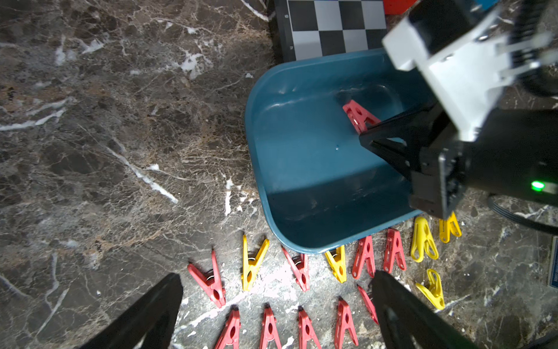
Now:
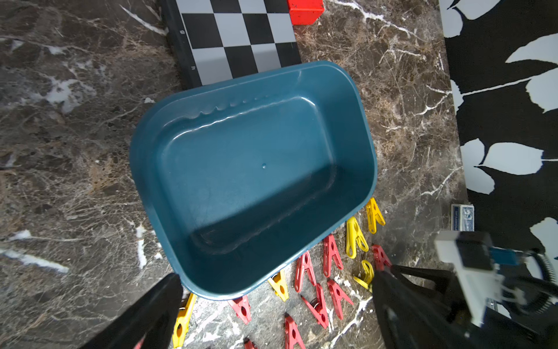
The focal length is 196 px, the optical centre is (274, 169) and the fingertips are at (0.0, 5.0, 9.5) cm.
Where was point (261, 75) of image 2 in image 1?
[350, 55]
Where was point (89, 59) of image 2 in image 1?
[212, 39]
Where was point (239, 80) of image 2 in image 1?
[330, 57]
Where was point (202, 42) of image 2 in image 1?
[301, 25]
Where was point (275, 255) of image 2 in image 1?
[337, 231]
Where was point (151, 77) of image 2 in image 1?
[253, 56]
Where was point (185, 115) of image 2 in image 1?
[279, 87]
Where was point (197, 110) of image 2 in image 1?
[290, 84]
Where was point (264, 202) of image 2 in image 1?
[333, 183]
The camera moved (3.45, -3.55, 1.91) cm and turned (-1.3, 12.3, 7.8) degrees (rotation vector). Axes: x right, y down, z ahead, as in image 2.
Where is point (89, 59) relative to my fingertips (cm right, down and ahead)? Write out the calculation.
Match in image 1: (212, 39)
Lens distortion: small
Corrected for the turn = (212, 39) rotated by (1.3, -12.3, -7.8) degrees = (139, 31)
Shift in x = 139 - 89 = 50 px
Pixels from centre = 139 - 274 = -135 px
Depth = (focal length × move right - pixels from centre × move ahead) / shift = (196 × 3.45 - (-135) × 1.91) / 50 = (676.2 - (-257.85)) / 50 = 934.05 / 50 = 18.7 cm
Right of the camera ≈ -17.6 cm
Down from the camera ≈ -9.8 cm
Offset = (right, down, depth) - fingertips = (-17.6, -9.8, 18.7) - (0.0, 5.0, 9.5) = (-17.6, -14.8, 9.2) cm
Is that point where the fingertips would close? no
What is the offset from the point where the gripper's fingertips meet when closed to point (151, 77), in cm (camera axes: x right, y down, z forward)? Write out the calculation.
Match in image 1: (253, 56)
Lens distortion: small
Corrected for the turn = (253, 56) rotated by (1.3, -12.3, -7.8) degrees = (191, 50)
Shift in x = 191 - 151 = 40 px
Pixels from centre = 191 - 274 = -83 px
Depth = (focal length × move right - pixels from centre × move ahead) / shift = (196 × 3.45 - (-83) × 1.91) / 40 = (676.2 - (-158.53)) / 40 = 834.73 / 40 = 20.9 cm
Right of the camera ≈ -13.1 cm
Down from the camera ≈ -9.2 cm
Offset = (right, down, depth) - fingertips = (-13.1, -9.2, 20.9) - (0.0, 5.0, 9.5) = (-13.1, -14.2, 11.4) cm
Is that point where the fingertips would close? no
